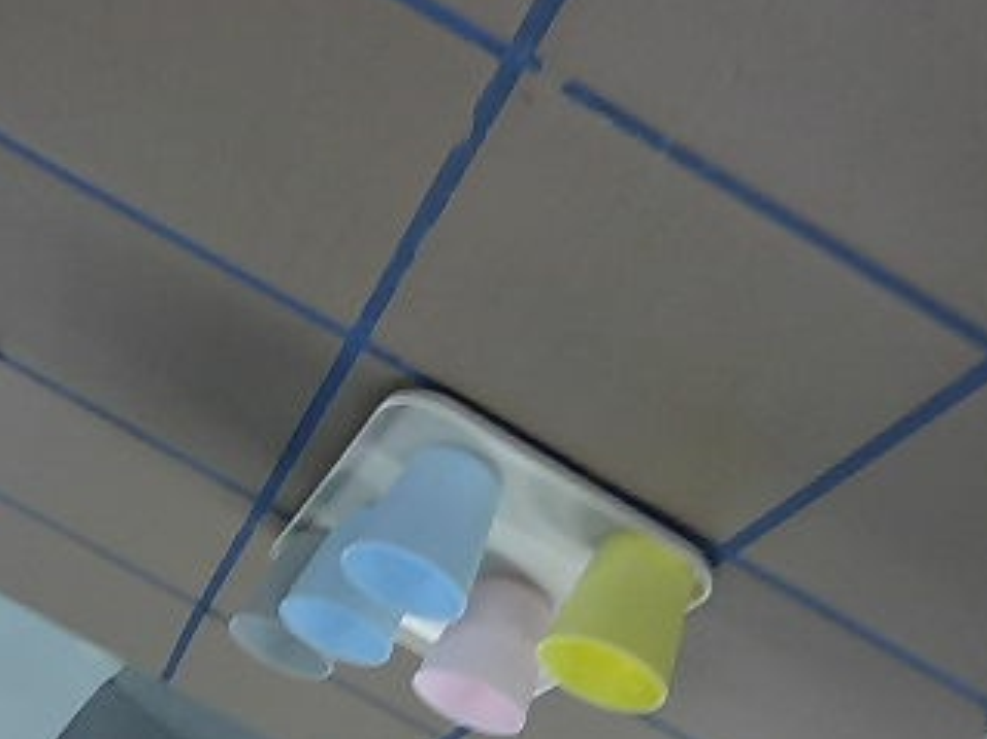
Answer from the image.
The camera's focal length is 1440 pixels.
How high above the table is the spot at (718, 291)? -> It's 0.000 meters up.
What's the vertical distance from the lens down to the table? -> The camera is at 0.434 meters.
